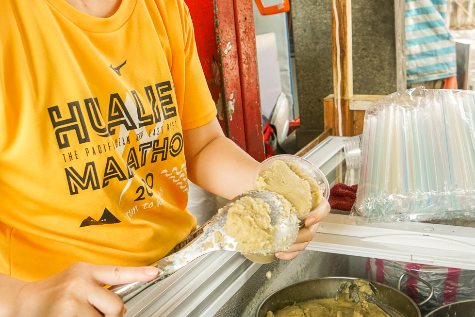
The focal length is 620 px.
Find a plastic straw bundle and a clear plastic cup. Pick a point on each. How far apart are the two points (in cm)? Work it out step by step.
Plastic straw bundle: at (445, 159), depth ≈ 105.9 cm
Clear plastic cup: at (306, 171), depth ≈ 90.7 cm
Difference across the image ≈ 24.1 cm
Depth difference = 105.9 − 90.7 = 15.2 cm
Distance = √(difference across the image² + depth difference²) = √(24.1² + 15.2²) = 28.5 cm
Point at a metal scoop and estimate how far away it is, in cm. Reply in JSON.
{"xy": [219, 241], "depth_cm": 75.0}
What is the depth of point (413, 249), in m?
0.95
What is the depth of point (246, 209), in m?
0.78
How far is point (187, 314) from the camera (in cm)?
82.6
